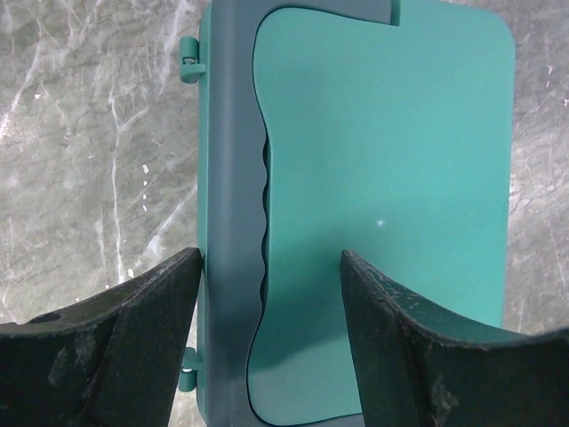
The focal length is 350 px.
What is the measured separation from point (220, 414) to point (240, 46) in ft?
0.478

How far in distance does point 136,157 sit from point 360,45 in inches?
7.62

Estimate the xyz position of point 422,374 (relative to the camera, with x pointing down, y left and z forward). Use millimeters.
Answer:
(28, -25, 61)

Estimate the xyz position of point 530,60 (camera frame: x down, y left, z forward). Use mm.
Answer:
(-164, -260, 362)

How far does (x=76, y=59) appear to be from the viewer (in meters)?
0.256

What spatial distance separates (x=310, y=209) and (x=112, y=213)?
189mm

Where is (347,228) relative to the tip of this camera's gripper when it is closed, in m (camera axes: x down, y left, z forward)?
(-0.013, -0.026, 0.000)

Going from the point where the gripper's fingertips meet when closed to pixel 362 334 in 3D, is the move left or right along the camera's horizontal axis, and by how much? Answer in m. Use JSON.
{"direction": "right", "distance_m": 0.024}

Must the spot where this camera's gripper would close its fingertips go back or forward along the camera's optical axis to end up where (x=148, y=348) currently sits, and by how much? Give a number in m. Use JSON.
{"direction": "back", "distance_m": 0.050}

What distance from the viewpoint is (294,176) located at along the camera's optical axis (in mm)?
142

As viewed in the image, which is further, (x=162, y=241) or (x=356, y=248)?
(x=162, y=241)

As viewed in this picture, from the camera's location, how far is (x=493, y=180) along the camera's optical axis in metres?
0.168

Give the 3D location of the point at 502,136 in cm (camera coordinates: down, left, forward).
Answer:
(-3.9, -10.7, 16.8)

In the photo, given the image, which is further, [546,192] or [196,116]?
[546,192]

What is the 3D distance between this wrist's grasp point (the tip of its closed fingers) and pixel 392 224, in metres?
0.050

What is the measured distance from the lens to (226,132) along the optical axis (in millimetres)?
134

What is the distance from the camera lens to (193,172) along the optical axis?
28.1cm

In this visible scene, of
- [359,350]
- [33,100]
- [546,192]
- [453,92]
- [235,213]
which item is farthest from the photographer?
[546,192]

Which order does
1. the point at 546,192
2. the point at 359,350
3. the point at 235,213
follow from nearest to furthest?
the point at 359,350 < the point at 235,213 < the point at 546,192

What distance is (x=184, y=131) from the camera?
0.278 meters

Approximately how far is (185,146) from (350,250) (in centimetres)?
18.6

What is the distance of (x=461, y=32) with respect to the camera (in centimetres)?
15.9

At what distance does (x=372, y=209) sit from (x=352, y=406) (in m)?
0.089

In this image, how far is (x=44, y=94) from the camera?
0.251 meters

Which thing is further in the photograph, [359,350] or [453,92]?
[453,92]

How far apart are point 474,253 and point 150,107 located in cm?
24.5

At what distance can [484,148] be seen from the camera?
0.544ft
